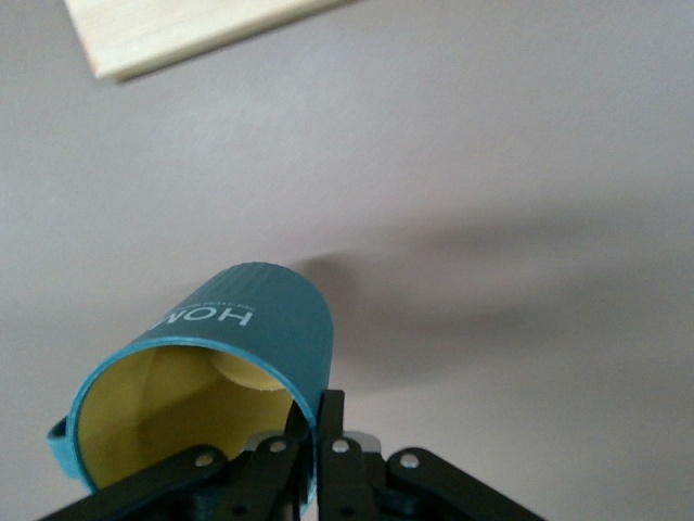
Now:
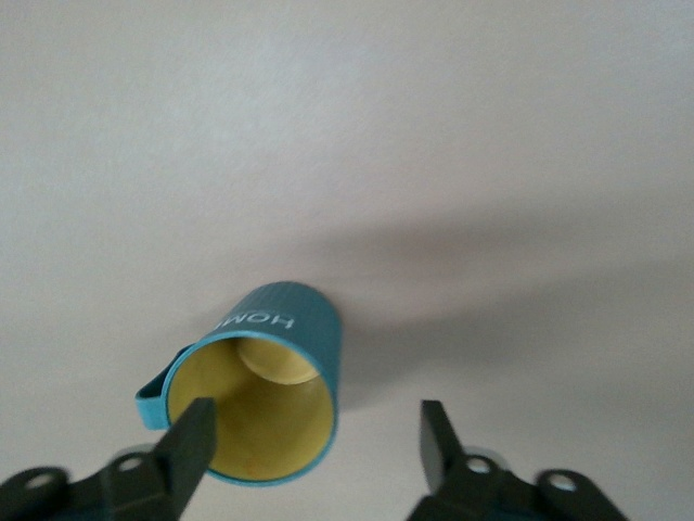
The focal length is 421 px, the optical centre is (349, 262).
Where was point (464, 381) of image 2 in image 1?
[400, 431]
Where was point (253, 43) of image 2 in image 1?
[202, 127]
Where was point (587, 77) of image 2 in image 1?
[507, 160]
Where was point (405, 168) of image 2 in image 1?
[340, 239]
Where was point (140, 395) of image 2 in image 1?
moved
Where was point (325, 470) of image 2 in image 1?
hidden
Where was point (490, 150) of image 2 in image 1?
[419, 224]
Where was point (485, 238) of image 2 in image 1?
[416, 303]
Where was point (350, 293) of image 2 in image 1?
hidden
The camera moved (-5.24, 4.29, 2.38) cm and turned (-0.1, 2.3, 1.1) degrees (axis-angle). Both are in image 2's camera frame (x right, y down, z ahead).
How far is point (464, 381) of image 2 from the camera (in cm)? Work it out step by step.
Match in image 1: (400, 431)
Lens distortion: small
Without the rotation = (400, 431) rotated by (0.1, -2.3, -1.1) degrees = (386, 429)
Shift in x = 386 − 464 = -78 px
Pixels from centre = 386 − 349 = 37 px
Depth = (focal length × move right − pixels from centre × move ahead) / shift = (421 × (-5.24) − 37 × 2.38) / (-78) = (-2206.04 − 88.06) / (-78) = -2294.1 / (-78) = 29.4 cm
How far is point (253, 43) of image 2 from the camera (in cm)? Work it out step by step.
Match in image 1: (202, 127)
Lens distortion: small
Without the rotation = (202, 127) rotated by (0.1, -2.3, -1.1) degrees = (180, 127)
Shift in y = 127 − 43 = 84 px
Pixels from centre = 127 − 262 = -135 px
Depth = (focal length × move down − pixels from centre × move ahead) / shift = (421 × 4.29 − (-135) × 2.38) / 84 = (1806.09 − (-321.3)) / 84 = 2127.39 / 84 = 25.3 cm
